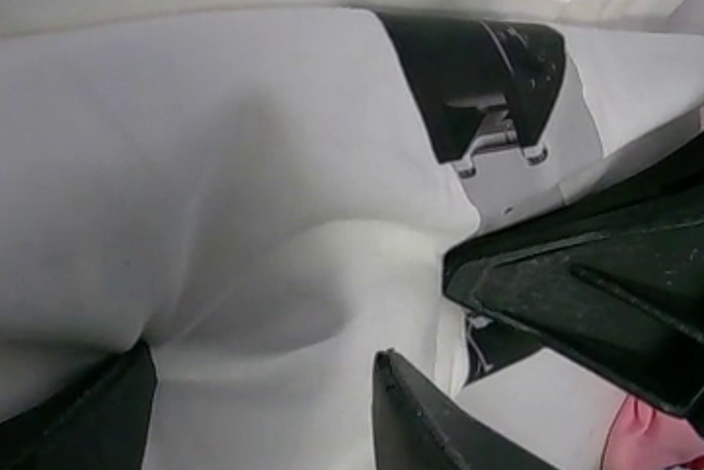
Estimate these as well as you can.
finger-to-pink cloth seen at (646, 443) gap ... 44.5 centimeters
